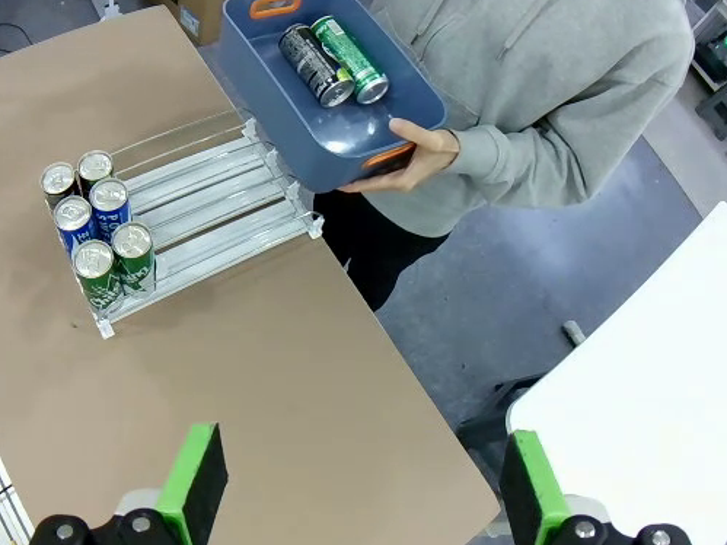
proximity winner point (461, 385) vs point (8, 158):
point (8, 158)
point (347, 363) distance from lens (cm):
77
distance camera to point (685, 490) (cm):
86
point (507, 93) distance from lens (cm):
64
range to point (496, 411) (cm):
175
3D dist point (8, 158) to point (347, 363) (cm):
68
measured depth of point (504, 212) (cm):
223
measured distance point (685, 490) to point (504, 212) (cm):
154
